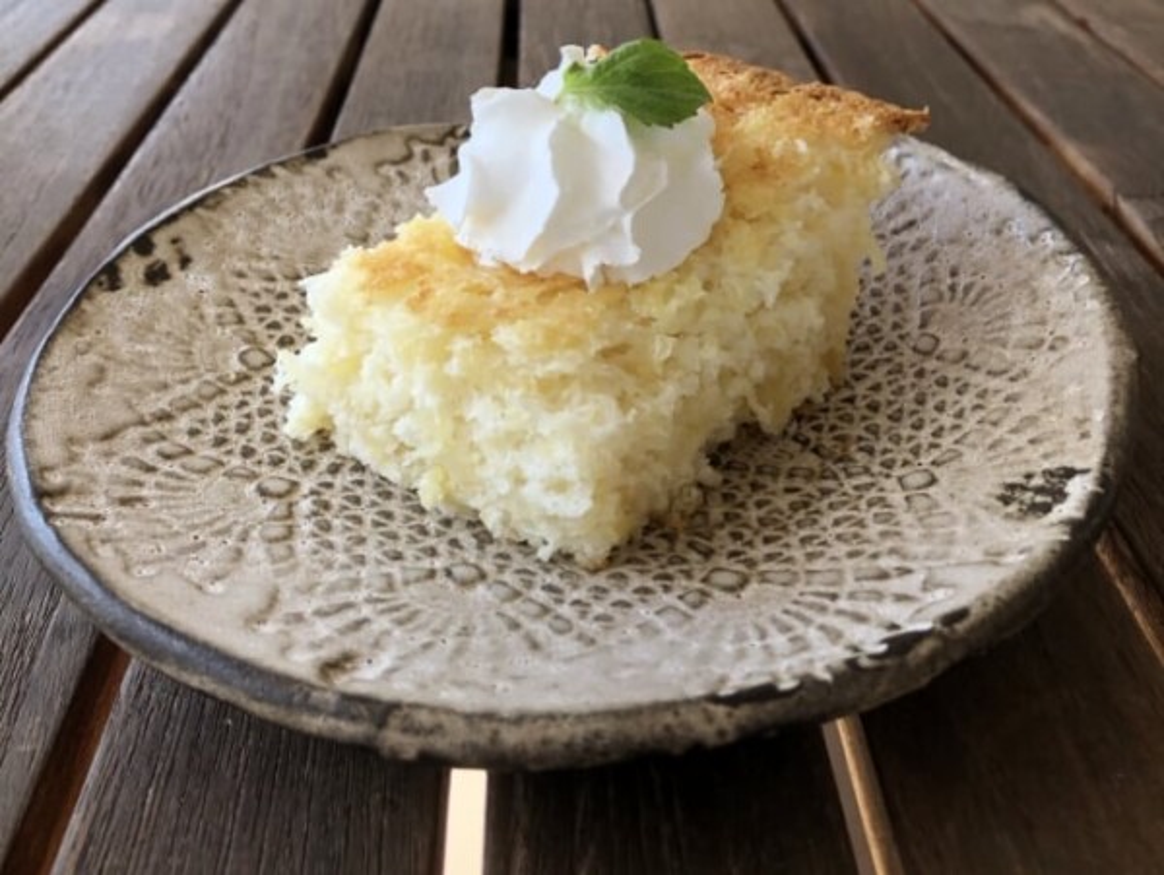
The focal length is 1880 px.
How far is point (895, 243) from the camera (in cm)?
39.4
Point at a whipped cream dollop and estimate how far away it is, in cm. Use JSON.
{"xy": [581, 187], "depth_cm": 34.1}
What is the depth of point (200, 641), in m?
0.275
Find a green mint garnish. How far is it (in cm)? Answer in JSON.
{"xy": [639, 84], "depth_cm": 34.1}
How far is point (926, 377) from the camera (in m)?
0.352
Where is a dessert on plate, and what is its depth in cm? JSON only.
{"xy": [604, 291], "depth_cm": 33.2}
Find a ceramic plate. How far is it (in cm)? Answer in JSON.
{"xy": [530, 633], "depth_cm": 29.2}
